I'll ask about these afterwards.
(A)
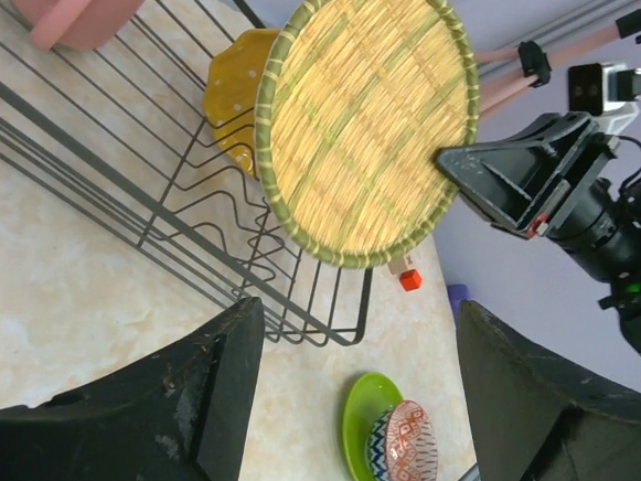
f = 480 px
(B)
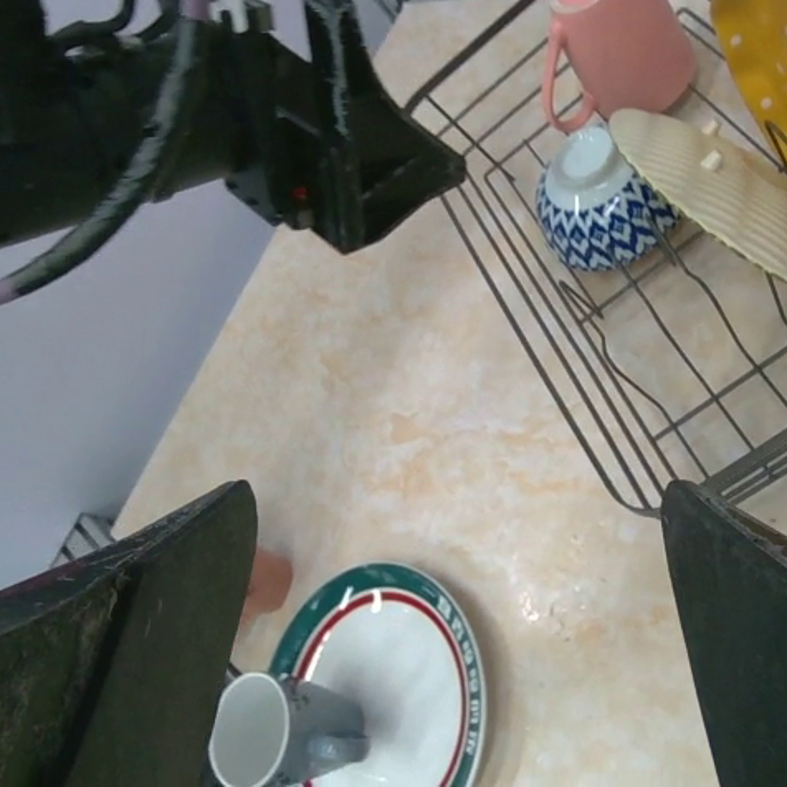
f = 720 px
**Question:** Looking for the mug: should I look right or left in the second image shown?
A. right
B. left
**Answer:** A

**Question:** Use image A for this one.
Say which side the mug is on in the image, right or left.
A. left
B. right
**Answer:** A

